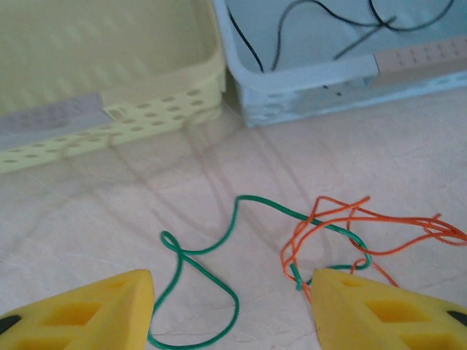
Q: To move the light blue basket near (395, 65) away from the middle of the image, do I slide it right or left?
[A] right
[B] left
A: A
Q: Scanning sideways across the image, starting from which edge, right or left, would the yellow basket near (99, 73) turn up later?
[A] left
[B] right
A: B
Q: Would turning the camera to the right make the yellow basket near (99, 73) drift toward the edge of the frame?
[A] yes
[B] no
A: A
